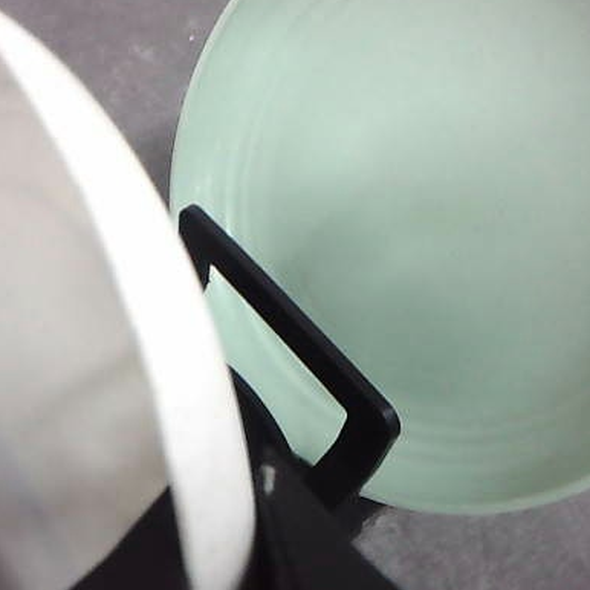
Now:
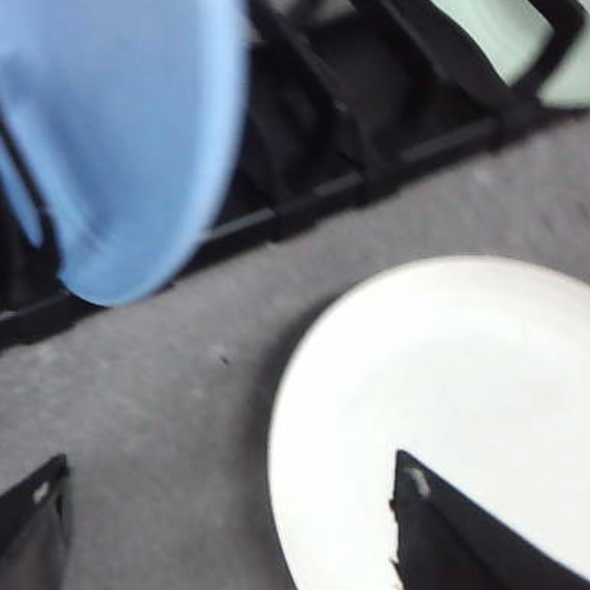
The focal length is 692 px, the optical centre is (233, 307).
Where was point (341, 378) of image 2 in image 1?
out of view
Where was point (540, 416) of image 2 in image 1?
out of view
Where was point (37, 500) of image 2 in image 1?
on the gripper
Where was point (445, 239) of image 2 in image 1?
out of view
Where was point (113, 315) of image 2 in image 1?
out of view
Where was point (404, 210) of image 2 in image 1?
out of view
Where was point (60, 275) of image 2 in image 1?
out of view
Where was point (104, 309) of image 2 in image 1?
out of view
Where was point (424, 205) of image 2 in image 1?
out of view
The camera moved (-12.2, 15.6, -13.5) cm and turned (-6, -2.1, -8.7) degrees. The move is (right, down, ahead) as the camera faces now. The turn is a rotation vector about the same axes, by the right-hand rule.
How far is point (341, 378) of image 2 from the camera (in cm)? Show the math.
Same point in image 1: out of view, so can't triangulate
Estimated depth ≈ 31.4 cm
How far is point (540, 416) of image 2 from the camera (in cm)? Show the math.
Same point in image 1: out of view, so can't triangulate
Estimated depth ≈ 32.1 cm
